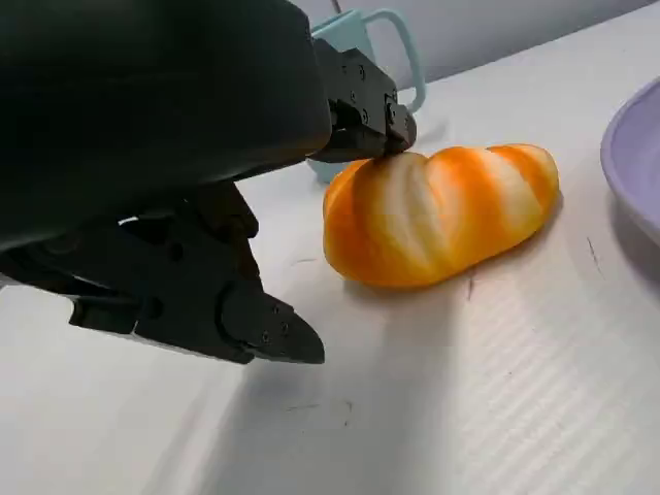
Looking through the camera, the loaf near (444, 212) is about 6.1 inches away.
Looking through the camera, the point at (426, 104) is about 14.7 inches away.
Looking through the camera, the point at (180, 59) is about 2.4 inches away.
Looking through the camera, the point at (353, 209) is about 6.4 inches away.
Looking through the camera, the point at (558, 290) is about 5.6 inches away.
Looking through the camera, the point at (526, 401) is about 4.5 inches away.
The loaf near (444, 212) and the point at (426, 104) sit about 9.9 inches from each other.
